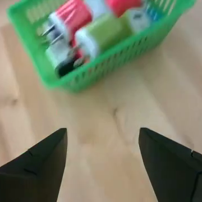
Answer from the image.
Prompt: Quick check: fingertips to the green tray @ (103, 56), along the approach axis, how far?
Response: The green tray @ (103, 56): 2in.

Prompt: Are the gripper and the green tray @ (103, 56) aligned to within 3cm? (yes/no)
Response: no

